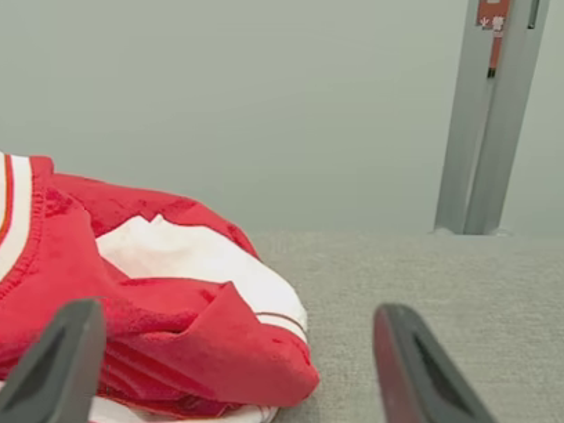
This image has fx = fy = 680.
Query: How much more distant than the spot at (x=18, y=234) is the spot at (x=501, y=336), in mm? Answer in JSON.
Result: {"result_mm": 87}
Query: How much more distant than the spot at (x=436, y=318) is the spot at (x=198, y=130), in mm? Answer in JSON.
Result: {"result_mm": 389}
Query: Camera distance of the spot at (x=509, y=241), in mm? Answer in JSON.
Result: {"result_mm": 489}
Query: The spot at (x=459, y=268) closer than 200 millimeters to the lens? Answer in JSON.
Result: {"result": false}
